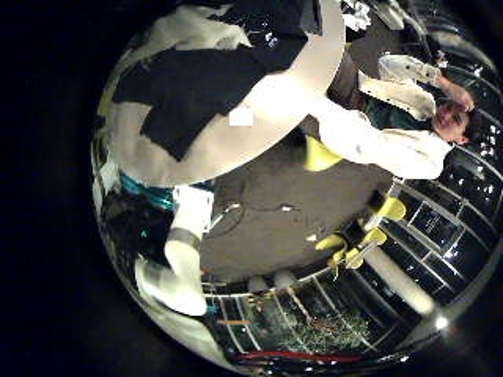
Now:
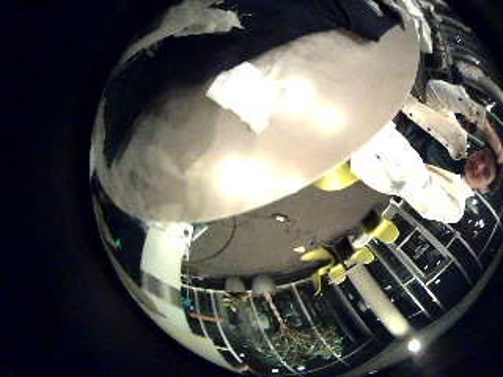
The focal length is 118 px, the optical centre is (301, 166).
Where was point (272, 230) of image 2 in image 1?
[281, 221]
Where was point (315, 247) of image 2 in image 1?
[326, 234]
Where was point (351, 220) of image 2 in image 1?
[356, 203]
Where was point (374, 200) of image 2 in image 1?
[375, 180]
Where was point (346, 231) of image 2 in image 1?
[355, 215]
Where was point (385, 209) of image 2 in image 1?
[390, 188]
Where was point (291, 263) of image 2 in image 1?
[307, 254]
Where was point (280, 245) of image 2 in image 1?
[292, 237]
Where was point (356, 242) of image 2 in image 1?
[366, 225]
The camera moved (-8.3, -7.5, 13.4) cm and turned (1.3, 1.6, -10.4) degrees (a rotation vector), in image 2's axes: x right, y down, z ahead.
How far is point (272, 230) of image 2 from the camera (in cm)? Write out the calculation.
Same point in image 1: (281, 221)
Lens distortion: too large to triangulate
Estimated depth ≈ 130.3 cm
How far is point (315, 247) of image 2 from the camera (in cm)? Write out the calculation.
Same point in image 1: (326, 234)
Lens distortion: too large to triangulate
Estimated depth ≈ 200.8 cm
